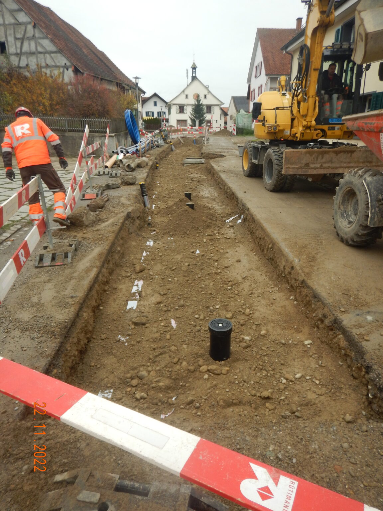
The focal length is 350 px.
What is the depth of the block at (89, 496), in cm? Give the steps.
Edge pixels: (77, 495), (99, 499)
True size ≈ 9.4 cm
Size in pixels = √((99 - 77)² + (499 - 495)²) = 22 px
Depth = focal length · true size / size in pixels = 350 · 9.4 / 22 = 149.5 cm
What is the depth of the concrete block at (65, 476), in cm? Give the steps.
Edge pixels: (53, 480), (78, 474)
True size ≈ 12.0 cm
Size in pixels = √((78 - 53)² + (480 - 474)²) = 26 px
Depth = focal length · true size / size in pixels = 350 · 12.0 / 26 = 161.5 cm
